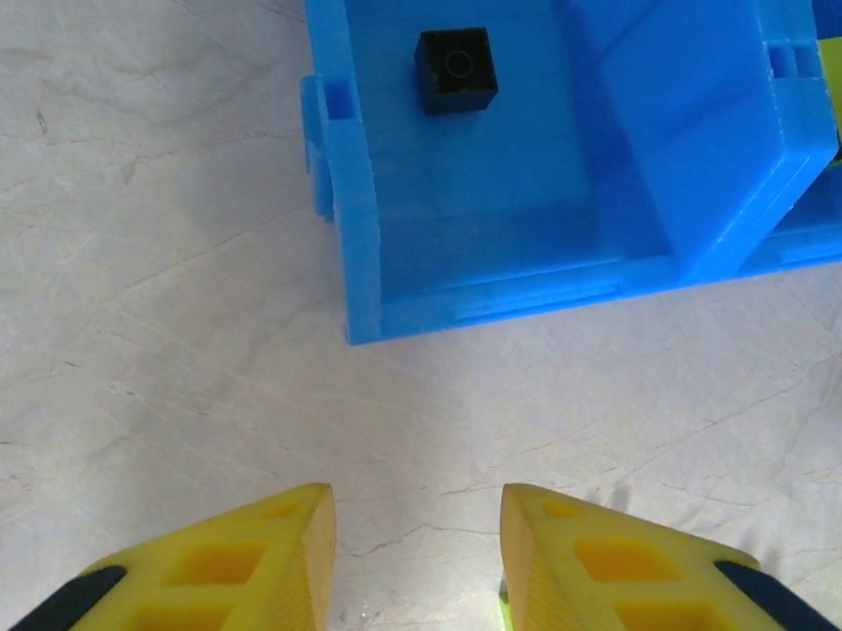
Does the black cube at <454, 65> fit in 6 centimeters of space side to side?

yep

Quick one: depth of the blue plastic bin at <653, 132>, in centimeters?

21.2 centimeters

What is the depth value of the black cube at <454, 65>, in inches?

9.4 inches

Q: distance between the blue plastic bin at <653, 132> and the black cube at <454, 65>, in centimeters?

9.4 centimeters

